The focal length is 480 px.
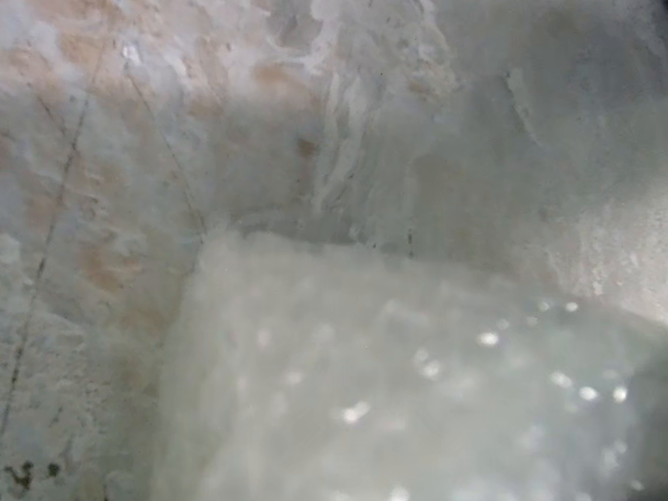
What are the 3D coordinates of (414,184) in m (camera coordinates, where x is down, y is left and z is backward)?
(-0.016, -0.021, -0.142)

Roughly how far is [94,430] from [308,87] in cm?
9.1

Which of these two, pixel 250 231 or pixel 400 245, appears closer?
pixel 250 231

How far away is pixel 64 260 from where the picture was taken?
88mm

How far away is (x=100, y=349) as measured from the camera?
90mm

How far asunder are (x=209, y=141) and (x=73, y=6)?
0.036 m

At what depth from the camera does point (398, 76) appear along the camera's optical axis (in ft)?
0.465

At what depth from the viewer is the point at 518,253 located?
164mm

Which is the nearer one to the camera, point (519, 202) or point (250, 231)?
point (250, 231)

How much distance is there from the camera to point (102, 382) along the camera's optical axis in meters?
0.089

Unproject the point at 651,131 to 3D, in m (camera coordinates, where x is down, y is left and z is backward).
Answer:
(-0.039, -0.115, -0.209)

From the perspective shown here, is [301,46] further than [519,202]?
No

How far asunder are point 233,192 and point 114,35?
0.127 feet

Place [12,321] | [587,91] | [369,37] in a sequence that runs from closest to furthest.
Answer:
[12,321] < [369,37] < [587,91]

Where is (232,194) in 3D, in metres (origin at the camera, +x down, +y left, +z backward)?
(-0.012, 0.024, -0.110)

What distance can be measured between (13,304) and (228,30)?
2.92 inches

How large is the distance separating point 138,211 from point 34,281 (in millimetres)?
25

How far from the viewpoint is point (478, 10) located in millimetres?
161

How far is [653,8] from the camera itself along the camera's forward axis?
0.213m

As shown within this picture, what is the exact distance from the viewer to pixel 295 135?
0.121 m

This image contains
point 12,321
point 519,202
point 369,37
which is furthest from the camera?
point 519,202

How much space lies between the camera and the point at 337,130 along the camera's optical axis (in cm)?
12.9

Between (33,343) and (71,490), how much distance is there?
0.029m
